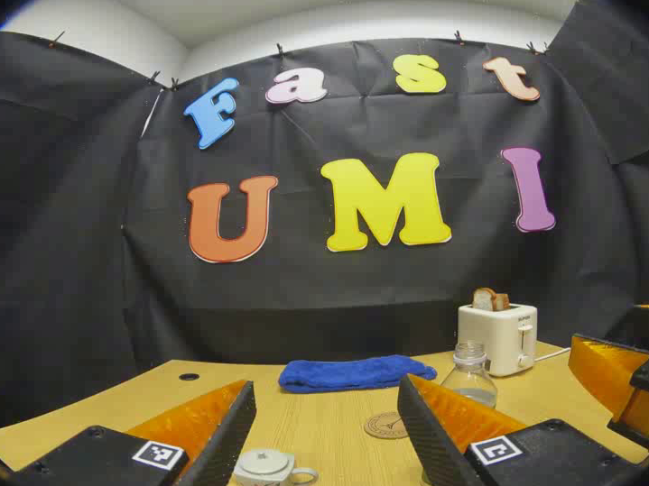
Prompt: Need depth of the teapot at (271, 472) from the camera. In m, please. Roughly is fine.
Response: 0.18

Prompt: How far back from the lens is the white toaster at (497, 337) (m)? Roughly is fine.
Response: 0.45

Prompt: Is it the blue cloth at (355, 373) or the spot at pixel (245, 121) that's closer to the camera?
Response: blue cloth at (355, 373)

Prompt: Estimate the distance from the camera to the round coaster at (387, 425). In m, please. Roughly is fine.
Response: 0.35

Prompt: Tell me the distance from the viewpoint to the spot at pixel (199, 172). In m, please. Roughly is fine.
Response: 0.89

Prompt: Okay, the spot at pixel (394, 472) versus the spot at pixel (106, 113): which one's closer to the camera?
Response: spot at pixel (394, 472)

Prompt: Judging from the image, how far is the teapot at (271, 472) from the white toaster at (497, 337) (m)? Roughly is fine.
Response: 0.46

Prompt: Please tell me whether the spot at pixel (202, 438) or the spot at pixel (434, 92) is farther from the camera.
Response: spot at pixel (434, 92)

